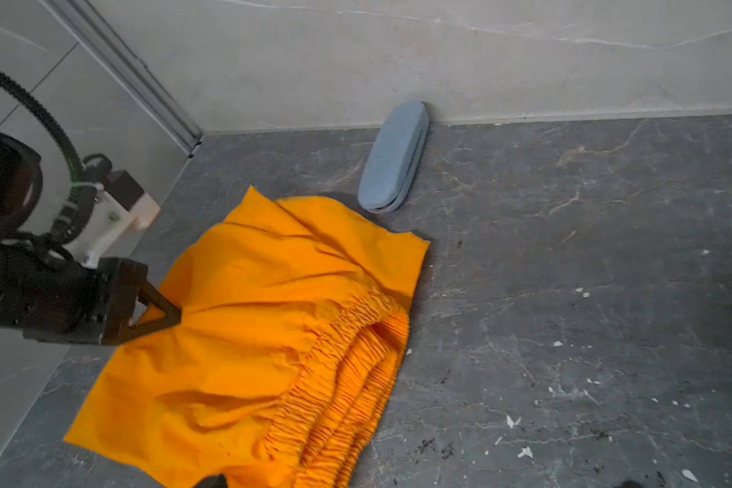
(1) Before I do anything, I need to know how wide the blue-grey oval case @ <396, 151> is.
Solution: I'd say 6.3 cm.
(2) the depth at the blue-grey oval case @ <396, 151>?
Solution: The depth is 47.1 cm.
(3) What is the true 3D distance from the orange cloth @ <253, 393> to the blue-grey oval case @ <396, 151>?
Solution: The distance is about 29.4 cm.
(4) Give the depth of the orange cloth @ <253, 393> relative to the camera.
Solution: Roughly 36.7 cm.
